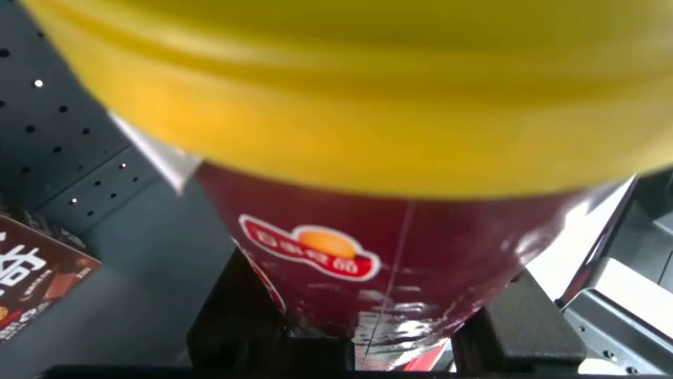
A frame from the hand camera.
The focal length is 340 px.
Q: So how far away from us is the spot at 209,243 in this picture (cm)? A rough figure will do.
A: It's roughly 32 cm from the lens.
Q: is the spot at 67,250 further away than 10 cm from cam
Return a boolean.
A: true
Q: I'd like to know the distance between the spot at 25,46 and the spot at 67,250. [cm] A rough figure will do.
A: Straight line: 15 cm.
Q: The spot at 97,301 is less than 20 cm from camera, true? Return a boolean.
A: false
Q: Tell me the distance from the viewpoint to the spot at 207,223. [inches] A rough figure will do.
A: 13 in or so.
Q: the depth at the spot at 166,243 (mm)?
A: Depth: 326 mm.
